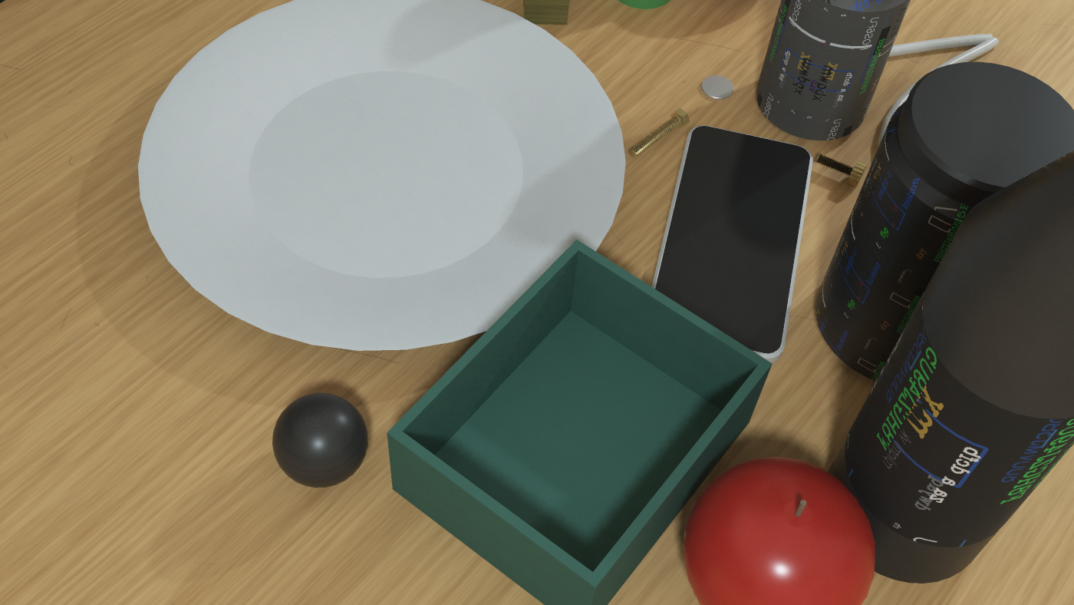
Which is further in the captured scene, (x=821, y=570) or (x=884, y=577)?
(x=884, y=577)

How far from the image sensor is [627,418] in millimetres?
587

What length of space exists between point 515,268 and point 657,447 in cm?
11.9

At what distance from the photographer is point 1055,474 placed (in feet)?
1.922

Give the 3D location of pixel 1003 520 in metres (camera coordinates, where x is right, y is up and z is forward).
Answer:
(0.195, -0.091, 0.509)

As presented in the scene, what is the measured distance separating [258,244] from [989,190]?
35.6 centimetres

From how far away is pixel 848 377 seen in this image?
611mm

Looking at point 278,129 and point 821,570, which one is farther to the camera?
point 278,129

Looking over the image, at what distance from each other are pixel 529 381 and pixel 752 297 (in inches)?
4.92

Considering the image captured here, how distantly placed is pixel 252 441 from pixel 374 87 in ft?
0.765

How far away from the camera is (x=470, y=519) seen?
0.523 metres

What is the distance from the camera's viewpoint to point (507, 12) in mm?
722

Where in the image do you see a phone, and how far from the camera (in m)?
(736, 234), 0.650 m

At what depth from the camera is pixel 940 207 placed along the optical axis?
0.503m

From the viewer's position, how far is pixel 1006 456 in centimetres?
45.0

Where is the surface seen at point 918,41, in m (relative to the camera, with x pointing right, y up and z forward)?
(0.237, 0.162, 0.756)

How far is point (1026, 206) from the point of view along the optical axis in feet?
1.296

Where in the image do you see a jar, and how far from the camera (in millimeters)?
(930, 195), 505 millimeters
